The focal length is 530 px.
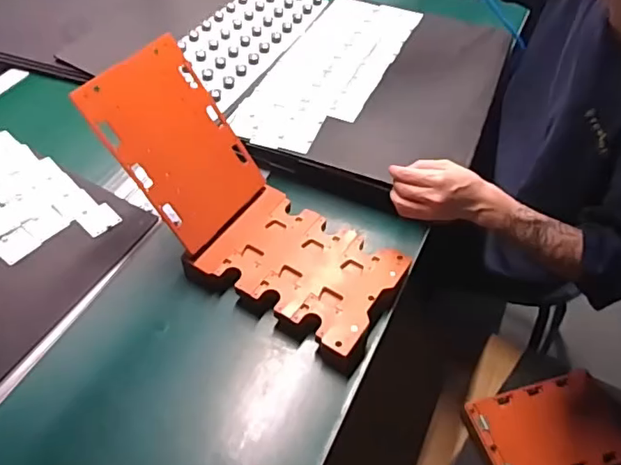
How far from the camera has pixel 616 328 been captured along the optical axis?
4.721ft

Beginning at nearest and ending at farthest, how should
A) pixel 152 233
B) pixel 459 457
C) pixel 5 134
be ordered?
pixel 152 233, pixel 5 134, pixel 459 457

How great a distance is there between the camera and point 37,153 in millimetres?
798

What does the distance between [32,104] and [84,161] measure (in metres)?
0.188

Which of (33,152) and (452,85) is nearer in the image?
(33,152)

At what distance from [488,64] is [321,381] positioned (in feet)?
2.144

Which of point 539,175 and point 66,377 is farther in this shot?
point 539,175

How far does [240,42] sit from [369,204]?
1.517 feet

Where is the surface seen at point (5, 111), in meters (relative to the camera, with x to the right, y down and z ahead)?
(-0.505, -0.201, 0.868)

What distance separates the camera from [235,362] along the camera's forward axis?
2.074 ft

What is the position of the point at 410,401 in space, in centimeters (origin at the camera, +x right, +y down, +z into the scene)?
(17.2, 29.3, 92.0)

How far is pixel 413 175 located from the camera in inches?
25.63

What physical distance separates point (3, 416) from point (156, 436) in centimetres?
16.2

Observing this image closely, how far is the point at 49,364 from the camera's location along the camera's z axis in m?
0.607

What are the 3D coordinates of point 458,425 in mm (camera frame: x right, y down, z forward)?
(256, 336, 924)

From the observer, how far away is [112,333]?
64.6cm

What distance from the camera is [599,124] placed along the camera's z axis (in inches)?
27.12

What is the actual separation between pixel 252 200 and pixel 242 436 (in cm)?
31.3

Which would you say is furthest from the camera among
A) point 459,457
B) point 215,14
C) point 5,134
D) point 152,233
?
point 215,14

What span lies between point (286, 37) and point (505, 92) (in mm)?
431

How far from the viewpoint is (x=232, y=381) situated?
618 millimetres

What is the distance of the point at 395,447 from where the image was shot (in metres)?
0.882

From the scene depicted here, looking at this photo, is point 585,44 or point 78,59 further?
point 78,59
